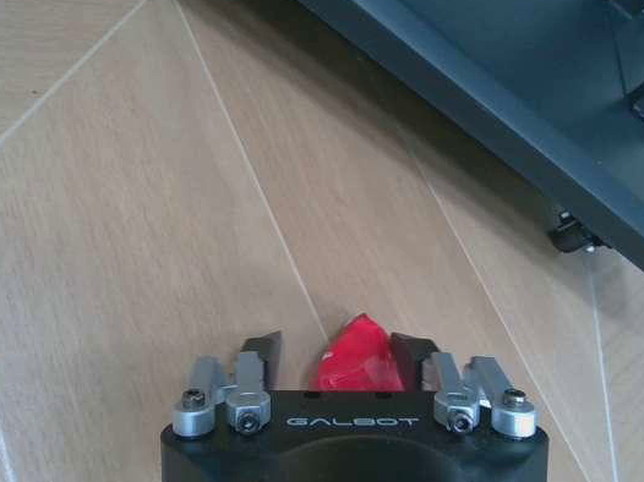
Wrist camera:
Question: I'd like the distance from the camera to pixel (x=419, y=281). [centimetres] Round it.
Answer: Depth: 30 centimetres.

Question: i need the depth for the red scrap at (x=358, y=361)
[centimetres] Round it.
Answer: Close to 22 centimetres.

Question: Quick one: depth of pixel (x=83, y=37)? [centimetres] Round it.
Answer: 25 centimetres from the camera.

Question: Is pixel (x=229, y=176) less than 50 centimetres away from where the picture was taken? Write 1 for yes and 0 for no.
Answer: 1

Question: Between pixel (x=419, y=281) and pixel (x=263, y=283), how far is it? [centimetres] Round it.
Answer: 11 centimetres or so.

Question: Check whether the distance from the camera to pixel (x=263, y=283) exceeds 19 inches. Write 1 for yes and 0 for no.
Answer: 0

